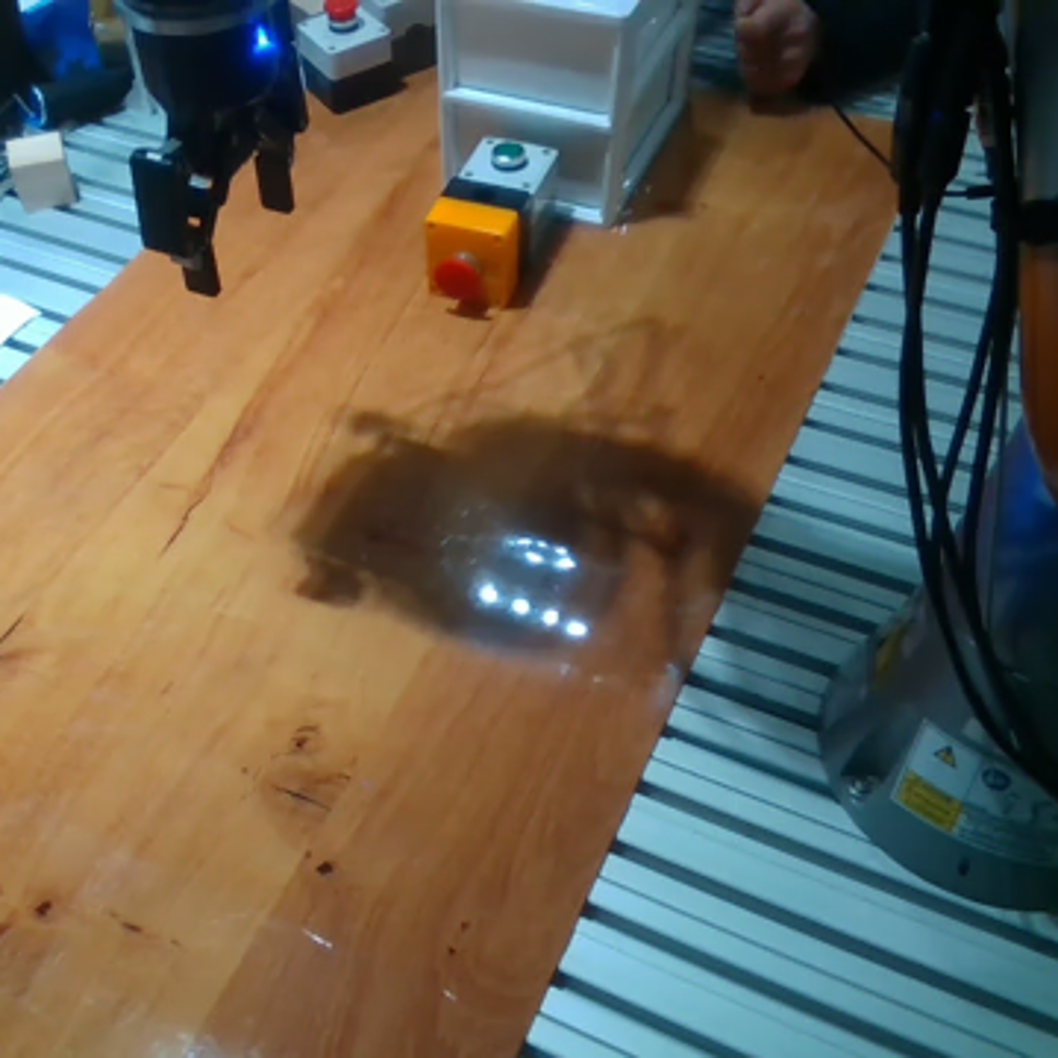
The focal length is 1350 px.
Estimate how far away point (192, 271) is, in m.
0.79
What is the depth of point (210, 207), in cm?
76.3
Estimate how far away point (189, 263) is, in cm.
78.7
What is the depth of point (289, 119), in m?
0.83
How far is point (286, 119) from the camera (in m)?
0.83
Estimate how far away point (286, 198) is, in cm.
85.3
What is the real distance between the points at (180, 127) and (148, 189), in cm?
3.8
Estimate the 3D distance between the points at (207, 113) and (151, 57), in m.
0.04
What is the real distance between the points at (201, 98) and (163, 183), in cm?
4.9
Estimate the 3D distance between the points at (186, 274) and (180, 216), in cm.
5.6
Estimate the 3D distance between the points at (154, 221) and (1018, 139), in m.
0.45
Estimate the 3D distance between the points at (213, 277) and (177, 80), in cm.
12.1
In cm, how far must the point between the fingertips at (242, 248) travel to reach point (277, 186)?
4.7
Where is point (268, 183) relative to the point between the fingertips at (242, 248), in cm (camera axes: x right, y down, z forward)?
1.5, -4.3, 1.2
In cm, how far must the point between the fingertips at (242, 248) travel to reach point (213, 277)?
5.1
